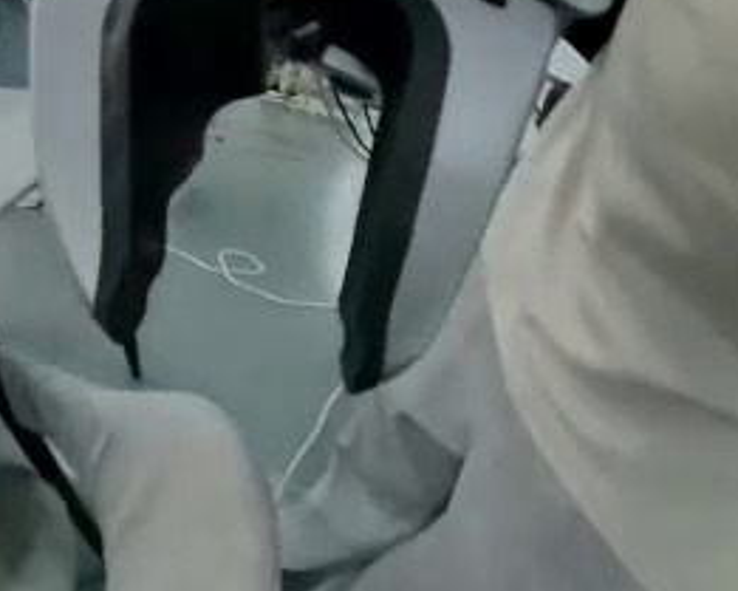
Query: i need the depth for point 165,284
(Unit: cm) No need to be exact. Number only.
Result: 148
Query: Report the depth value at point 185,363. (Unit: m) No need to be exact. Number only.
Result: 1.24
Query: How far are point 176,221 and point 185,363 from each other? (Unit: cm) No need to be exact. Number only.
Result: 82
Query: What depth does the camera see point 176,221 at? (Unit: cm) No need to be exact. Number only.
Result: 181
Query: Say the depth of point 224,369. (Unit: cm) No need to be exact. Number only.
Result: 129
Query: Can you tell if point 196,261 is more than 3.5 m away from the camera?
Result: no
